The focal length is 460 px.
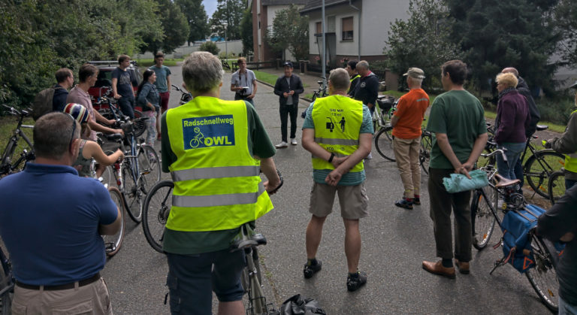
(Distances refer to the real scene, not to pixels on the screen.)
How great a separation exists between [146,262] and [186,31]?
64976mm

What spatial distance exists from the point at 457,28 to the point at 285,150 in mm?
13338

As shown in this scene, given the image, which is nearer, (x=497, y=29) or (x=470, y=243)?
(x=470, y=243)

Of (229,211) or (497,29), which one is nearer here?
(229,211)

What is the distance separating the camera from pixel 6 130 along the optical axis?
42.4 feet

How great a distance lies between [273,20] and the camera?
139ft

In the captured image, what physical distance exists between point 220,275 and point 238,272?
107 millimetres

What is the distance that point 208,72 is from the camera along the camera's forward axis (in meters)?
2.65

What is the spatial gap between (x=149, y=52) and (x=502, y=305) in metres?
70.0

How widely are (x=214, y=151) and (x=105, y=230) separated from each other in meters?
0.73

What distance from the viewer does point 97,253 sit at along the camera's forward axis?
2.51 m

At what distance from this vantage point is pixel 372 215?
620 cm

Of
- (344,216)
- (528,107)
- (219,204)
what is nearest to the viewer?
(219,204)

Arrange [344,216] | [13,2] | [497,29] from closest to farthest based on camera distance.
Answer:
[344,216] < [13,2] < [497,29]

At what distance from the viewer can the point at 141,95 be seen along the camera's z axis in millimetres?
9281

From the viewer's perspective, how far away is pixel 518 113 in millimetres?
5918

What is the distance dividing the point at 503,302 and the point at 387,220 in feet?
7.01

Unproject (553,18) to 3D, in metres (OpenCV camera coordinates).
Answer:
(11.11, -5.83, 19.33)

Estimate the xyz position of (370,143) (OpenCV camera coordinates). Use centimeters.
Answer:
(75, -13, 420)

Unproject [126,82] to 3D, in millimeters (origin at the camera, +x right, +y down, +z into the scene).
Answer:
(-3905, -1812, 11109)

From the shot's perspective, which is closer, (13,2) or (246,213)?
(246,213)

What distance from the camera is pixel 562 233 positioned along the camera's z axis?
8.26ft

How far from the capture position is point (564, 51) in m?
20.0
